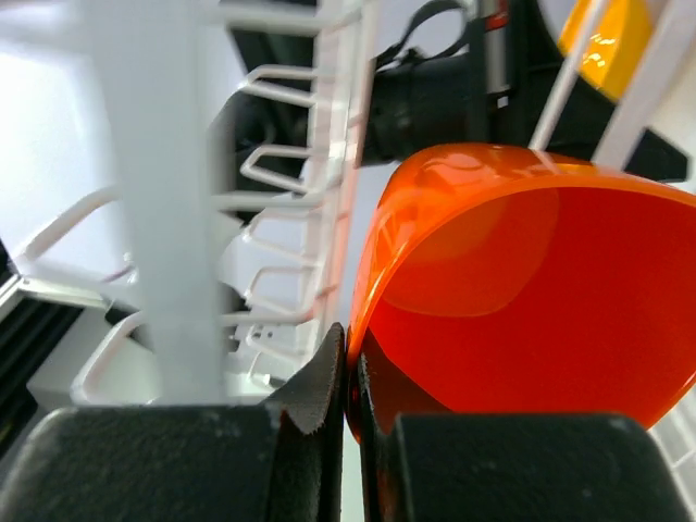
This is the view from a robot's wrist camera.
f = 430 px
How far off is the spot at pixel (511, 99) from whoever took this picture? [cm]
20.3 centimetres from the camera.
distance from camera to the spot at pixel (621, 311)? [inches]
6.3 inches.
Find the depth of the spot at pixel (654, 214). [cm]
Its depth is about 13.6 centimetres.
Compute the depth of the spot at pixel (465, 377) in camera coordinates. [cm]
I'd say 18.2 centimetres.
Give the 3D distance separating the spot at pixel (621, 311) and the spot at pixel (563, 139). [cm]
Somewhere around 9.5 centimetres.
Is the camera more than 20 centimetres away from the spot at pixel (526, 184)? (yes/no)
No.
